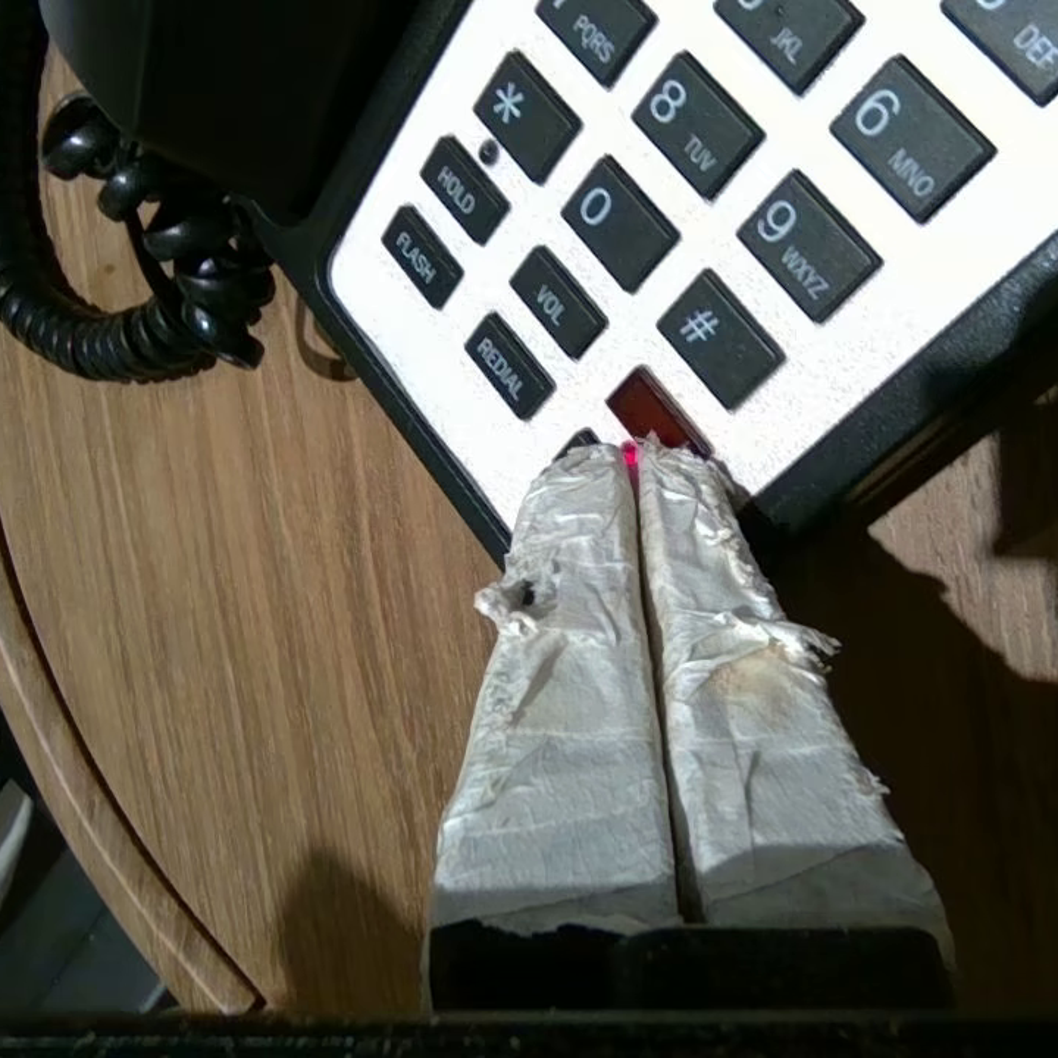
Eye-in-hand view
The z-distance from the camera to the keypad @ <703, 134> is 11.7 centimetres.
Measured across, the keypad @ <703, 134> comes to 1.0 centimetres.
